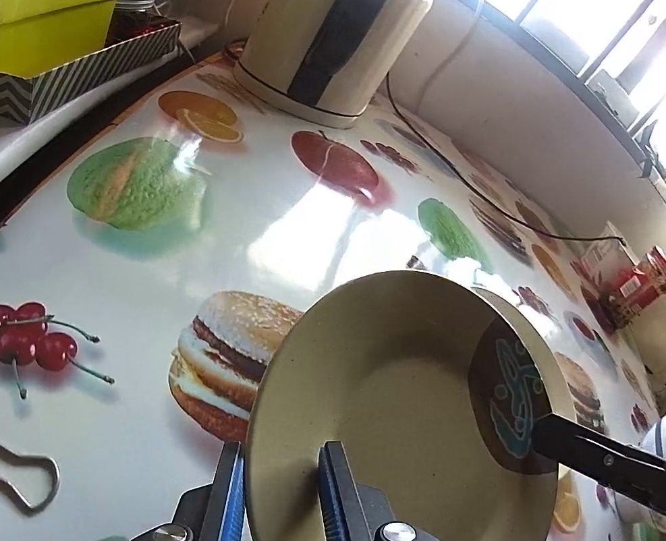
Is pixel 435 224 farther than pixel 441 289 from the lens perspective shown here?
Yes

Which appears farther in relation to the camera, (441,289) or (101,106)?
(101,106)

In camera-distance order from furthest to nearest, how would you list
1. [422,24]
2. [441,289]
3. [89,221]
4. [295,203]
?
[422,24]
[295,203]
[89,221]
[441,289]

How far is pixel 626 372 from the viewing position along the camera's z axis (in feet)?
1.50

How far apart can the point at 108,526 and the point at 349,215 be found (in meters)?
0.25

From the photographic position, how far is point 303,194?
292 millimetres

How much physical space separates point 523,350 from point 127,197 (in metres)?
0.22

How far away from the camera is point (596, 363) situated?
0.41 meters

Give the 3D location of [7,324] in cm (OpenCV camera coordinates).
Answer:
(-13.5, 1.6, 13.3)

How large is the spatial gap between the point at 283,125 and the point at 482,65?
383 millimetres

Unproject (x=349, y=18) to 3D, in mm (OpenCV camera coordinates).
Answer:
(18, -187, 265)

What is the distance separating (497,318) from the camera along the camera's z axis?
17.6 cm

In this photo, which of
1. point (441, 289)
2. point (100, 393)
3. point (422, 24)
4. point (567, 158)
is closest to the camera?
point (100, 393)

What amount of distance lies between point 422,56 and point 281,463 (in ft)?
1.98

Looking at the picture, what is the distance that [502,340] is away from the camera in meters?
0.17

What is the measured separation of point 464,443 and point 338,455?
0.234 ft

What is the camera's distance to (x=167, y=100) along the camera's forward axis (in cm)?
29.5

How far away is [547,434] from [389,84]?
0.54 m

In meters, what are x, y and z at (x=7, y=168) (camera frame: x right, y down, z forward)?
(-0.198, -0.076, 0.197)

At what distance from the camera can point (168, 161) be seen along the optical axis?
0.25 meters

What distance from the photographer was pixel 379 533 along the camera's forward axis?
0.07 m

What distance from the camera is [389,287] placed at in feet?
0.51

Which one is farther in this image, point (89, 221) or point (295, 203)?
point (295, 203)
